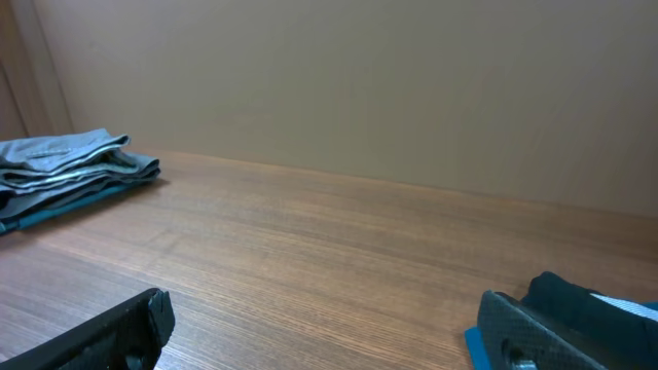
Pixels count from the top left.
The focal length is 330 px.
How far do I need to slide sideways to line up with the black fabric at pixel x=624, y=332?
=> right: 10.4 in
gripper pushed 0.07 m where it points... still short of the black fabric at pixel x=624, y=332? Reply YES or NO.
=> YES
